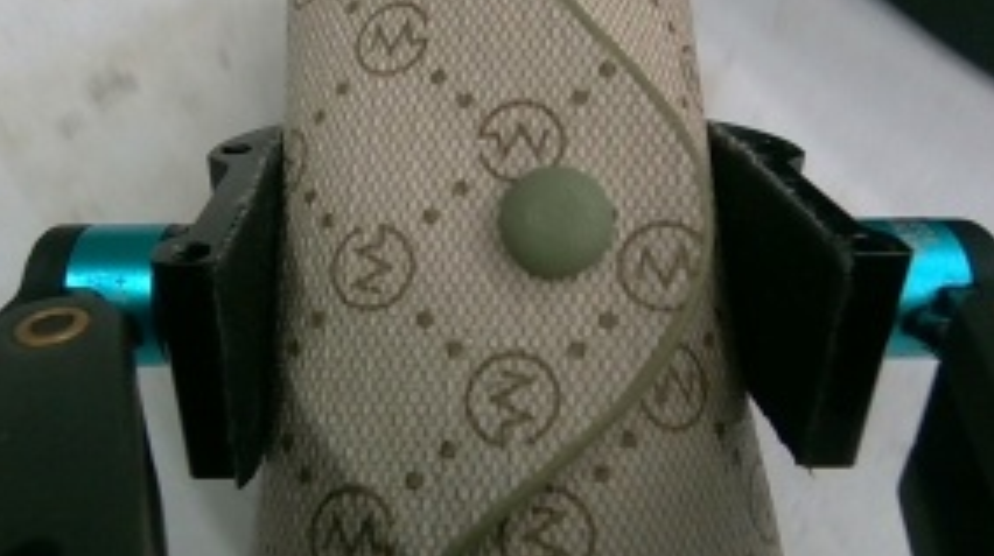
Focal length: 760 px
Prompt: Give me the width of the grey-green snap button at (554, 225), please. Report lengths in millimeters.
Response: 12 millimeters

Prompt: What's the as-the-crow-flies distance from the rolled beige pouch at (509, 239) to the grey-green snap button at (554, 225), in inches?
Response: 0.2 inches

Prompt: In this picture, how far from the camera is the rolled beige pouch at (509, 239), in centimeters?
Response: 8.1 centimeters

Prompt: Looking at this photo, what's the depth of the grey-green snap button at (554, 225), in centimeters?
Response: 7.9 centimeters

